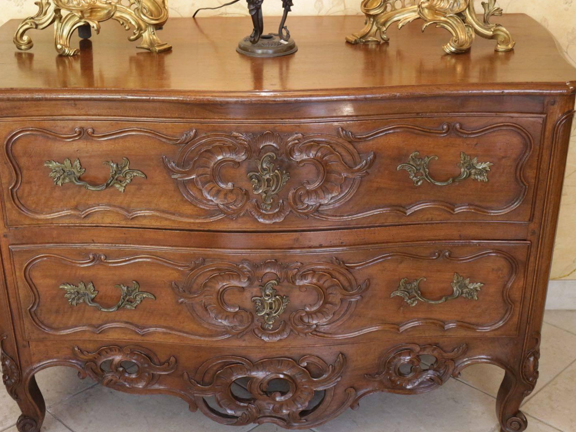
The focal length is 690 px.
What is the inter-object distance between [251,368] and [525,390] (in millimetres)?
685

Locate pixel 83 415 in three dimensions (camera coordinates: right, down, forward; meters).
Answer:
(-0.56, 0.55, 1.88)

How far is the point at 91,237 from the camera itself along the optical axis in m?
1.52

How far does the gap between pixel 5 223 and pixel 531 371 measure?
1284 mm

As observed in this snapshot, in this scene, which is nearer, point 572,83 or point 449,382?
point 572,83

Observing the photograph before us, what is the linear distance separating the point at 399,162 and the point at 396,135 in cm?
6

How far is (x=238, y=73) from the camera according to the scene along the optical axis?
4.80 feet

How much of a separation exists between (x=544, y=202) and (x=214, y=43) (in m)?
0.86

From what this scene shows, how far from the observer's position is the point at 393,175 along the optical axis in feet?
4.80

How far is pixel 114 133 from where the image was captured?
1.42 meters

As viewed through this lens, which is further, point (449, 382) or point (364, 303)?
point (449, 382)

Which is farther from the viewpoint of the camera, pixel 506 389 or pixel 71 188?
pixel 506 389

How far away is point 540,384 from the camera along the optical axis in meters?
2.02

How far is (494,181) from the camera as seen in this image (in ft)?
4.90

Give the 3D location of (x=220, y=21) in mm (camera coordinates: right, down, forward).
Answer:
(-189, -544, 1920)

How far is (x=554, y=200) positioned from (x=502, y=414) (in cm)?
61

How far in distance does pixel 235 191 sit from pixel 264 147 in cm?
12

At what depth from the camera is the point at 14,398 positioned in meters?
1.72

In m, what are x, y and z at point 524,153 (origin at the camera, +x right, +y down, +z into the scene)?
(0.50, -0.13, 1.47)

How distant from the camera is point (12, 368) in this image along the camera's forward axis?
65.4 inches

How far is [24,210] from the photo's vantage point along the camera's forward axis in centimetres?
149
